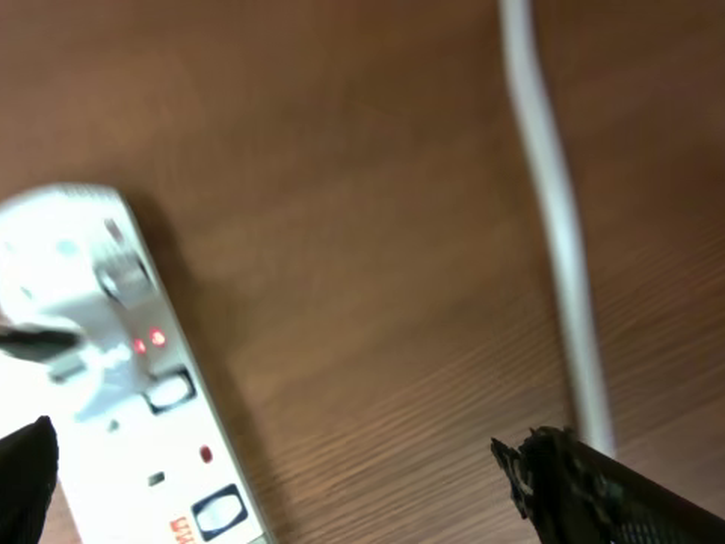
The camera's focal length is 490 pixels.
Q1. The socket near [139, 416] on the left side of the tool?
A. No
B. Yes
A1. B

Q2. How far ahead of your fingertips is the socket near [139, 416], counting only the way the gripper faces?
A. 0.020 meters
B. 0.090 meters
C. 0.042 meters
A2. B

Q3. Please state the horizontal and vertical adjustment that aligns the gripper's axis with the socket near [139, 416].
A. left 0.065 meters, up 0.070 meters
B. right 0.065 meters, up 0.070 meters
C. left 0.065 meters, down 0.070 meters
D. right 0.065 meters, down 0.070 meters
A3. C

